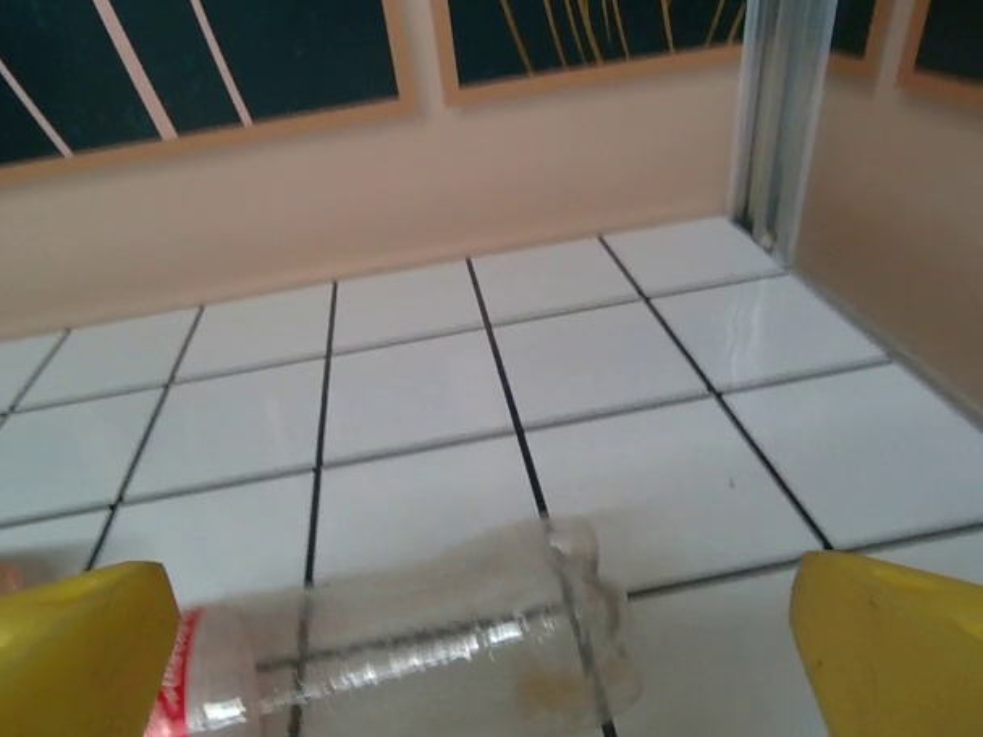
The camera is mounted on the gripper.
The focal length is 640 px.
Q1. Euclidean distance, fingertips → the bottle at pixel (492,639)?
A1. 149 mm

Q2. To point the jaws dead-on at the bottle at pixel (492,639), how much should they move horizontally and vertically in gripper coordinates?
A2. right by 7 mm, down by 119 mm

